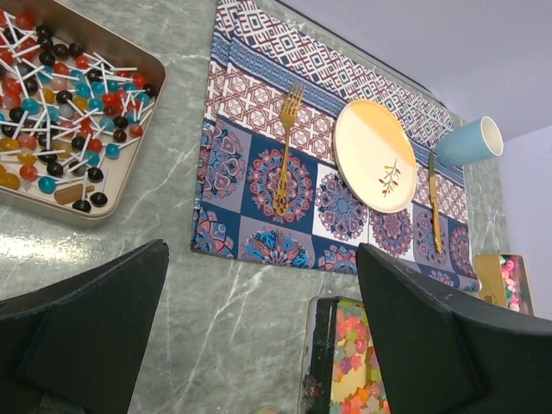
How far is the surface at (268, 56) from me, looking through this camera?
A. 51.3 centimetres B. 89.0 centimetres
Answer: A. 51.3 centimetres
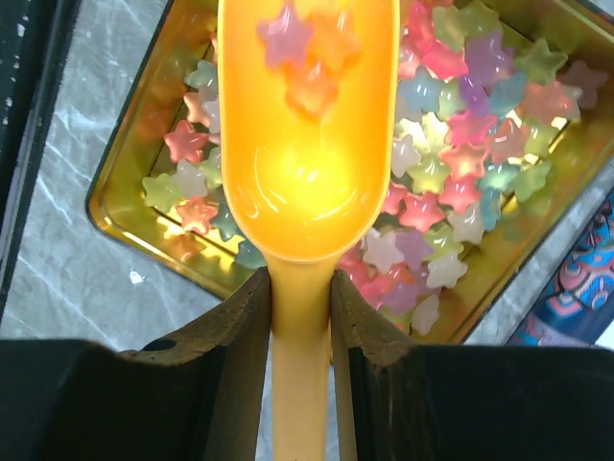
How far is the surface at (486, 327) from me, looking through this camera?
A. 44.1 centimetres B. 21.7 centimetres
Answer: B. 21.7 centimetres
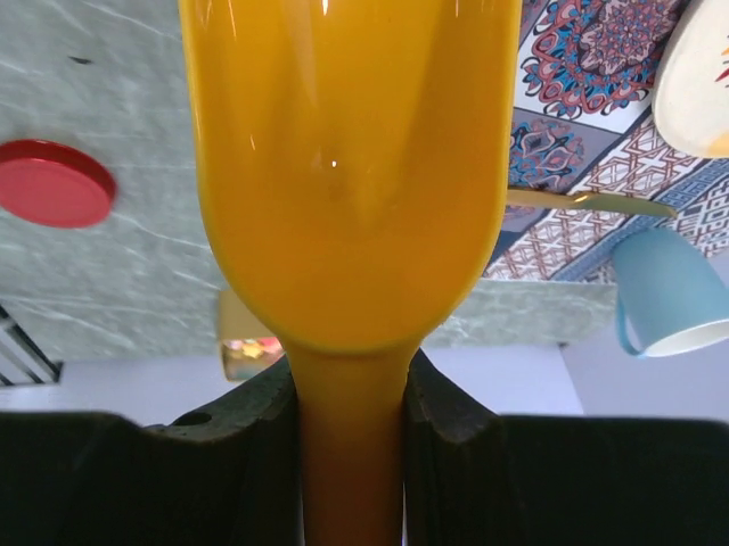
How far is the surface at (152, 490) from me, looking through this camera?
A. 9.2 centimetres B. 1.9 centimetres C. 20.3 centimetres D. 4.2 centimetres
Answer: D. 4.2 centimetres
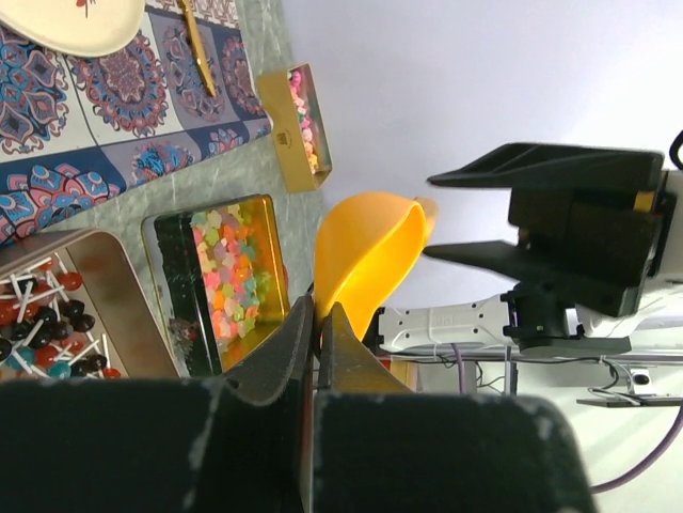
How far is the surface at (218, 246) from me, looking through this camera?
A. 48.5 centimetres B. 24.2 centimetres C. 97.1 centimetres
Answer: A. 48.5 centimetres
